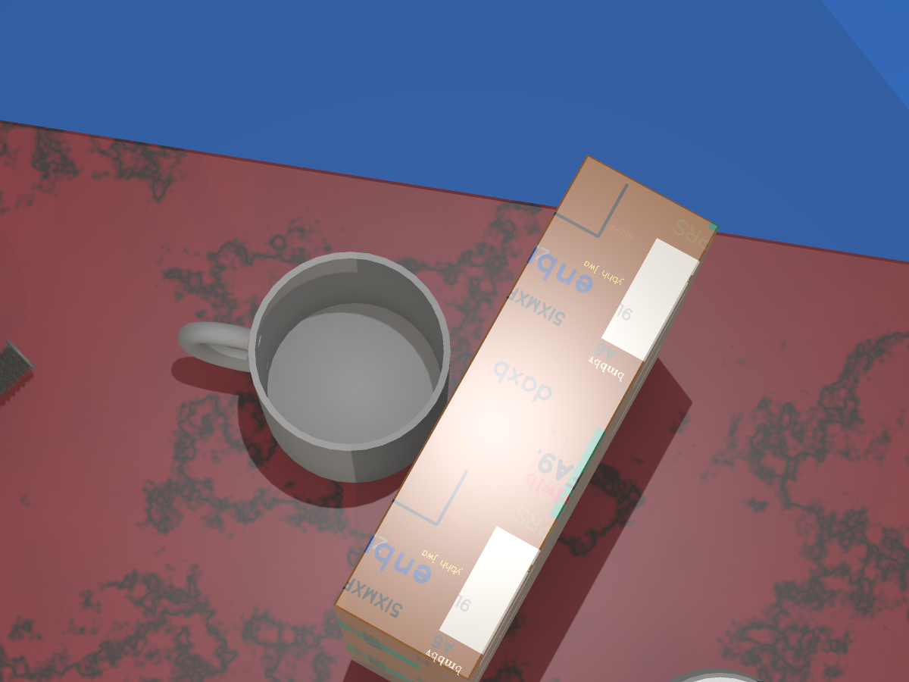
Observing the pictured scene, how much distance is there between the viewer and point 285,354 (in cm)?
136.9

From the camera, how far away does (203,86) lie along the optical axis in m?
2.076

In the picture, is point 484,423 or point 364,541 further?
point 364,541

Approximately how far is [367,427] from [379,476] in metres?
0.026

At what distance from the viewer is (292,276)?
1270 mm

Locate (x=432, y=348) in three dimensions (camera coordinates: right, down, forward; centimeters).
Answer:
(-1.0, 0.4, 136.4)

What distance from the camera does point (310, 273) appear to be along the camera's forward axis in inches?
50.56

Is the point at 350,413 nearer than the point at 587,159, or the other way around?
the point at 587,159

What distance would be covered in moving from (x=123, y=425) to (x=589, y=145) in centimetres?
77.3

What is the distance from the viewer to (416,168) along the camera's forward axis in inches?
81.39

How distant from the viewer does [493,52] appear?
2.083m

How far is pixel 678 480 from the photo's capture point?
136.4cm

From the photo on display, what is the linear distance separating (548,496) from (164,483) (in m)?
0.337

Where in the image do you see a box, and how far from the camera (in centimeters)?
[523,431], 107.6 centimeters

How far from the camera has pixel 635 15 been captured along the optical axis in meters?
2.090

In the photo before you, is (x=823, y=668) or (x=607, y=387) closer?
(x=607, y=387)

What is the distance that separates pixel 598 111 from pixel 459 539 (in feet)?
3.418

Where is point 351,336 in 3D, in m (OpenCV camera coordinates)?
(-0.049, -0.002, 1.371)
